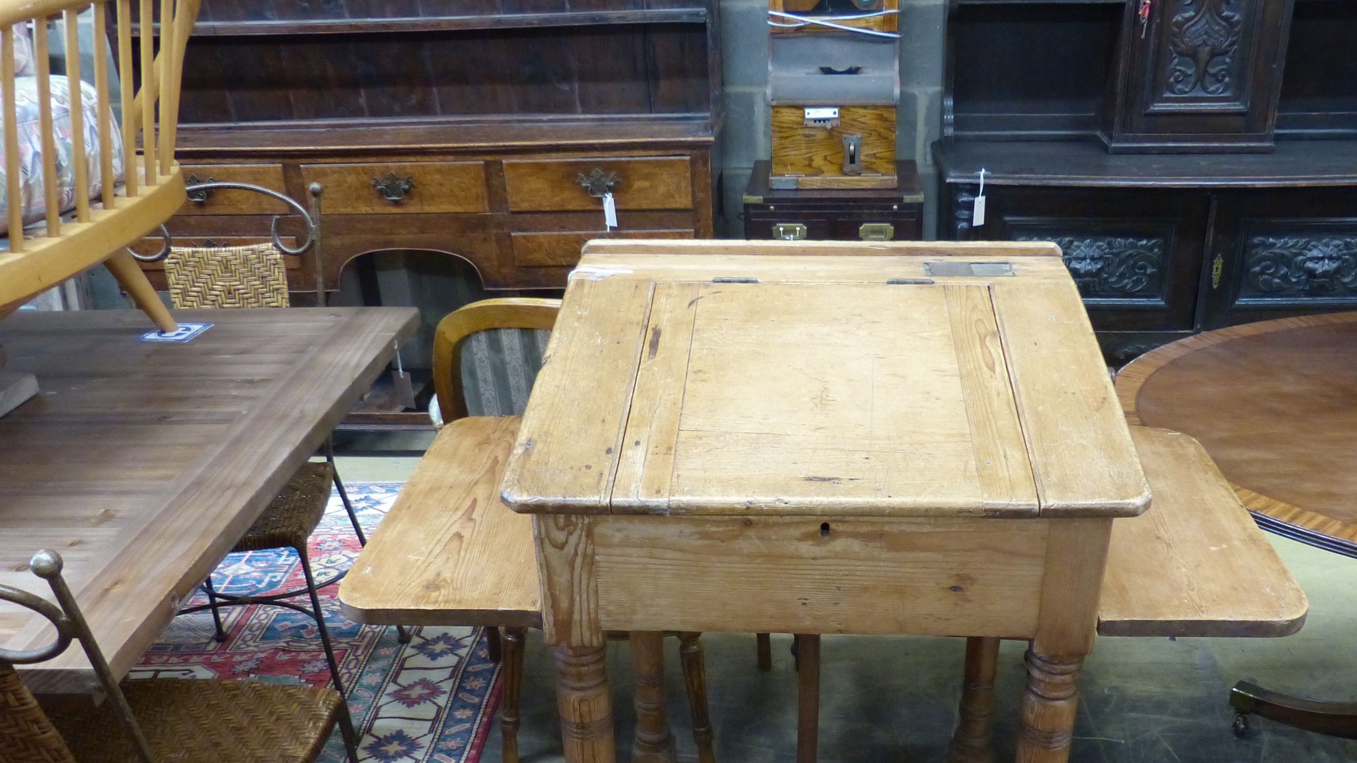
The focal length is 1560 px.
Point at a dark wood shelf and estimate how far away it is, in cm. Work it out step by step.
Position in the image: (454, 21)
Endpoints: (131, 30), (705, 16)
Size in pixels = sqrt((705 - 131)^2 + (30 - 16)^2) = 574 px
True size: about 131.1 cm
Depth = focal length * true size / size in pixels = 1560 * 131.1 / 574 = 356.3 cm
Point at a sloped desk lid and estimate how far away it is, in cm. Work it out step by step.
Position in the image: (825, 384)
Endpoints: (540, 384), (1109, 389)
Size in pixels = sqrt((1109 - 540)^2 + (389 - 384)^2) = 569 px
True size: about 65.4 cm
Depth = focal length * true size / size in pixels = 1560 * 65.4 / 569 = 179.3 cm
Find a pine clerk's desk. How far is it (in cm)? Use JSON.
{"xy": [831, 532], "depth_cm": 167.2}
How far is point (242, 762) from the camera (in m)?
2.059
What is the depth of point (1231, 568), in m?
1.885
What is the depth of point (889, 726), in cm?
280.0
